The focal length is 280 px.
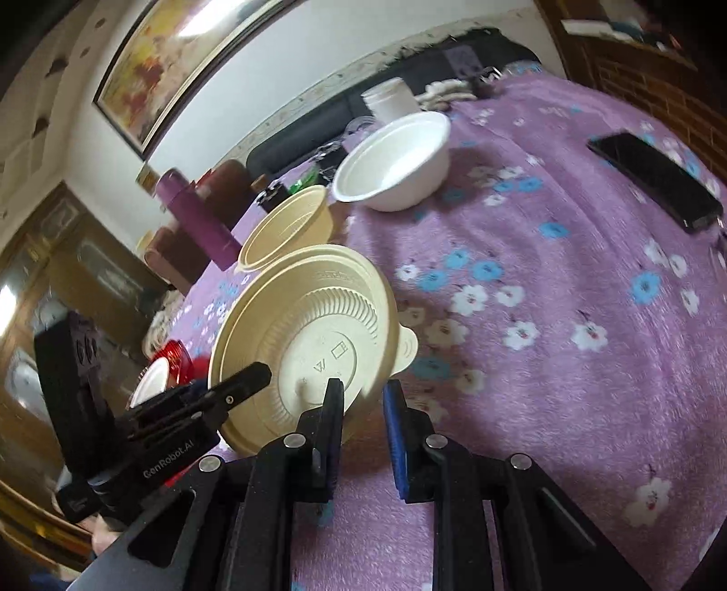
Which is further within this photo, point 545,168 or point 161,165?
point 161,165

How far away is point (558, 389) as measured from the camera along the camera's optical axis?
113 millimetres

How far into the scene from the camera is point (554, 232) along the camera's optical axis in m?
0.164

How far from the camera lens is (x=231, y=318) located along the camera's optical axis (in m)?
0.207

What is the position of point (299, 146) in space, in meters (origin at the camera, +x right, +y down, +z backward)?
(-0.351, -0.992, -1.414)

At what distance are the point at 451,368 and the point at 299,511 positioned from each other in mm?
135

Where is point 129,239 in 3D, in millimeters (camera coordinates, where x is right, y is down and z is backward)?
(-2840, -920, -2489)

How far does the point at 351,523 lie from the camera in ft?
0.416

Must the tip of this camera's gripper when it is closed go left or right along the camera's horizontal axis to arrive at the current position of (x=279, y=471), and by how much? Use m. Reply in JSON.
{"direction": "left", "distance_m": 0.023}

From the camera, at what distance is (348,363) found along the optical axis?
6.81 inches

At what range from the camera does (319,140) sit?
53.97 inches

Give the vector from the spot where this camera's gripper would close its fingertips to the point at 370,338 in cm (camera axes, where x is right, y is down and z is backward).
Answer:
(0.6, -2.1, -4.3)

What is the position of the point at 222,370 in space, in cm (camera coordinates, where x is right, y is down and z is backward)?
(-10.6, 4.4, -19.6)

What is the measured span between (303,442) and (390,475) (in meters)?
0.085

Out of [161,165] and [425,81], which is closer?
[425,81]

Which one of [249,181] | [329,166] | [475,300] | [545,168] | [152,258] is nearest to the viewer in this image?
[475,300]

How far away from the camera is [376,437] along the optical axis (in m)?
0.156

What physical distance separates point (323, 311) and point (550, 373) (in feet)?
0.515

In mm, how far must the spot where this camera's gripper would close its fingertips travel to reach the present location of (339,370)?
47

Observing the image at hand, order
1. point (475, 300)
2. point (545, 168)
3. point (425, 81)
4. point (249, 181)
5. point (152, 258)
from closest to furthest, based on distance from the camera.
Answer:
1. point (475, 300)
2. point (545, 168)
3. point (425, 81)
4. point (152, 258)
5. point (249, 181)

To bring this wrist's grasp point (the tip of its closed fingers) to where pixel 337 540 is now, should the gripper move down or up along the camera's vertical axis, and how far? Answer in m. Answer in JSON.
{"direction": "down", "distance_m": 0.095}

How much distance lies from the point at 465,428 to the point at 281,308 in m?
0.159

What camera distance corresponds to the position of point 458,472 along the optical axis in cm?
6.3

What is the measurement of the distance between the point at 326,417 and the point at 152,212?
3.180m

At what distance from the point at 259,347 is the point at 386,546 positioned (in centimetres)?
17.1

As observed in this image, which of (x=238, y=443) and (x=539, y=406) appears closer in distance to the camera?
(x=539, y=406)

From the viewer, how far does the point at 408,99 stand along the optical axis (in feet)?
1.246
